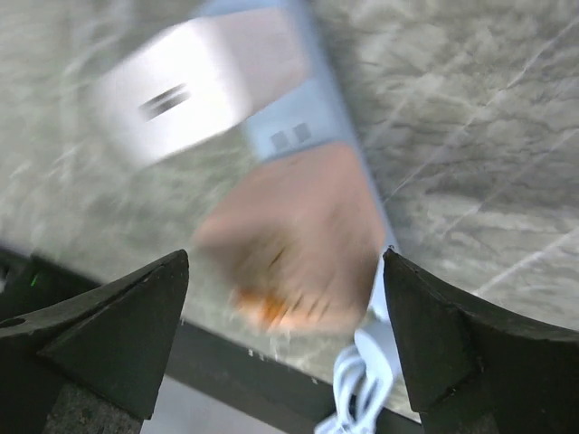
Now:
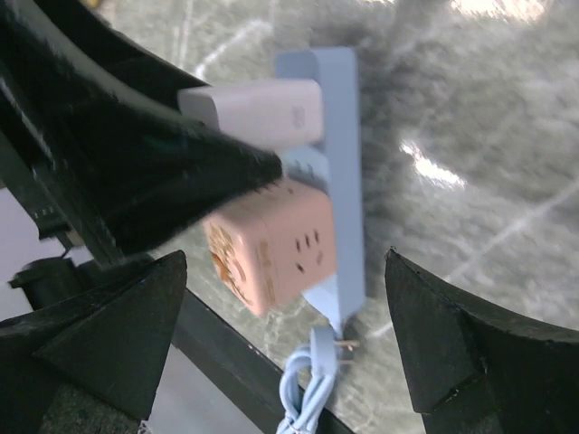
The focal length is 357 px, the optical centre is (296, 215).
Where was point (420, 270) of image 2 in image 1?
on the gripper
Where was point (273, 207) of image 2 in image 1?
moved
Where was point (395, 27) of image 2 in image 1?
out of view
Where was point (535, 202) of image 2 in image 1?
out of view
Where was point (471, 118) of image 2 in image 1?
out of view
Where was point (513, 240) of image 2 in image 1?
out of view
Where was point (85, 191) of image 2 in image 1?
moved
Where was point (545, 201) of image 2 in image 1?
out of view
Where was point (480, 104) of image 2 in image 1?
out of view
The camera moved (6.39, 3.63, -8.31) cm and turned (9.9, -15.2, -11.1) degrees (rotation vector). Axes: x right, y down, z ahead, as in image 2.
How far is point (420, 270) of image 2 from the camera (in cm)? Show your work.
Match in image 1: it moves with the camera, so can't triangulate
Estimated depth ≈ 11.5 cm
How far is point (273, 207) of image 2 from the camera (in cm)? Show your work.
Match in image 1: it moved, so can't triangulate
Estimated depth ≈ 18.1 cm
